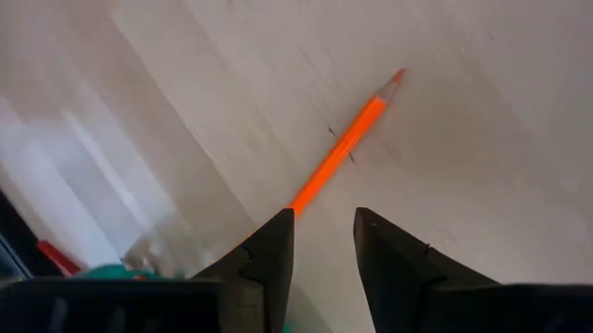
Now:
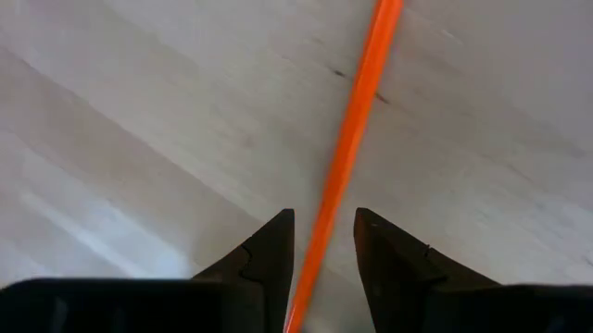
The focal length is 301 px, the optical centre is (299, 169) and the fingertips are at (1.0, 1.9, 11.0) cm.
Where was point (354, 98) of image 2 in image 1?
[335, 149]
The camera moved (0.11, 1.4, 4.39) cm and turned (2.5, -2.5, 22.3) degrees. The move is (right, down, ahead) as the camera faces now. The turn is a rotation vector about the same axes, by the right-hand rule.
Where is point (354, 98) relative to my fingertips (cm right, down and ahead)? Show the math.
Match in image 1: (335, 149)
Lens distortion: small
Corrected for the turn = (335, 149) rotated by (-2.5, 2.5, -22.3) degrees = (340, 147)
Shift in y = 147 - 98 = 49 px
Pixels from centre = 147 - 169 = -22 px
Depth = (focal length * move down - pixels from centre * move ahead) / shift = (301 * 1.4 - (-22) * 4.39) / 49 = (421.4 - (-96.58)) / 49 = 517.98 / 49 = 10.6 cm
Right of the camera = (x - centre x) * depth / focal length = (354 - 299) * 10.6 / 301 = 1.9 cm
Down from the camera = (y - centre y) * depth / focal length = (98 - 169) * 10.6 / 301 = -2.5 cm
Offset = (right, down, depth) - fingertips = (1.9, -2.5, 10.6) - (1.0, 1.9, 11.0) = (0.9, -4.4, -0.4) cm
Would the fingertips close on that exact spot? no
